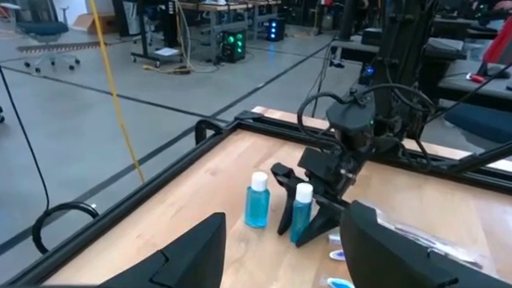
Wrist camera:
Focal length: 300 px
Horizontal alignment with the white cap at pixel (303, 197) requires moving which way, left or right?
Right, no doubt.
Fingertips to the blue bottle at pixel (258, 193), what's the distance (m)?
Something like 0.329 m.
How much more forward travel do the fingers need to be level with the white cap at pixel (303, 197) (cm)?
Around 29.5 cm to go.
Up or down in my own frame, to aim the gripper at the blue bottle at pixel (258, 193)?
The gripper should go down.
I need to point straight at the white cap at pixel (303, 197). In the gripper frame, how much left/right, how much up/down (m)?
Move 0.060 m to the right and 0.130 m down.
